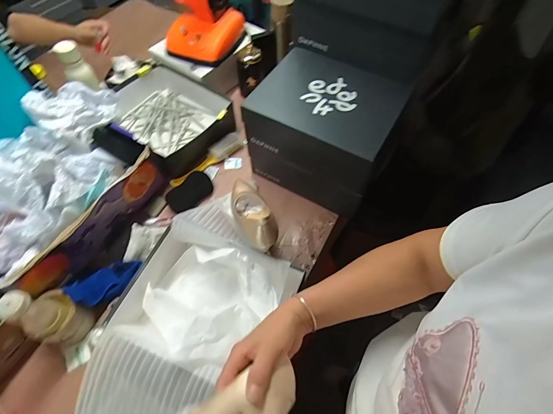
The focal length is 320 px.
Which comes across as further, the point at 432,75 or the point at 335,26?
the point at 432,75

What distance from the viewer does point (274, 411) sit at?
1.111ft

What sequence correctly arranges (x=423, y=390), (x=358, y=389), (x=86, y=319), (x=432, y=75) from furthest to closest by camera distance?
(x=432, y=75), (x=86, y=319), (x=358, y=389), (x=423, y=390)

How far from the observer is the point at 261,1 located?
987mm

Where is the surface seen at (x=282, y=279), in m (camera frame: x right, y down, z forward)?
(0.012, 0.139, 0.607)

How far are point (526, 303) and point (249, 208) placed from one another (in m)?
0.554

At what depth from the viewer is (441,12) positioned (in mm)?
665

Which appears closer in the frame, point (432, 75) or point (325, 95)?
point (325, 95)

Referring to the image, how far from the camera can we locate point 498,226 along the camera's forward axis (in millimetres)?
285

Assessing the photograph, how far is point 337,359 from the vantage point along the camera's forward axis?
1266 millimetres

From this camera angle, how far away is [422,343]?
29.4cm

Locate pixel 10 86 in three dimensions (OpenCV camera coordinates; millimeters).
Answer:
(-563, -254, 671)

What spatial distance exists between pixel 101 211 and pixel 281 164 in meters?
0.405

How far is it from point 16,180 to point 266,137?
489 millimetres

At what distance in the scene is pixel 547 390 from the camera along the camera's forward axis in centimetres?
19.5

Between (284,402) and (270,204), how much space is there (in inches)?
19.12

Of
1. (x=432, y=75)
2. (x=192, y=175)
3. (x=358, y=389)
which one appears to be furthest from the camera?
(x=432, y=75)

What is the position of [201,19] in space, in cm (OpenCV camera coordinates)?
(-20.7, -52.2, 88.1)

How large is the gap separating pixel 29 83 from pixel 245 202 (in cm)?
53.9

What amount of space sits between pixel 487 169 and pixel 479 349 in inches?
33.73

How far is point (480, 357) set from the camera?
236 mm

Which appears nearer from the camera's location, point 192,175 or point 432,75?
point 192,175

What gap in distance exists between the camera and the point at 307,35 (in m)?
0.744
